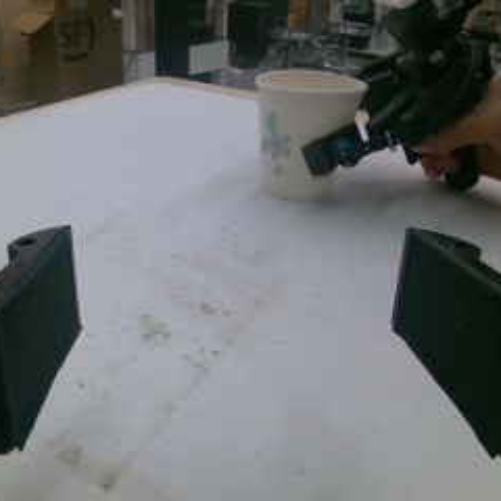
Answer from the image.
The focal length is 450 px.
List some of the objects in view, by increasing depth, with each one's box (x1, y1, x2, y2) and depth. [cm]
white floral paper cup: [257, 71, 367, 200], 30.2 cm
brown cardboard box: [8, 0, 123, 104], 239.7 cm

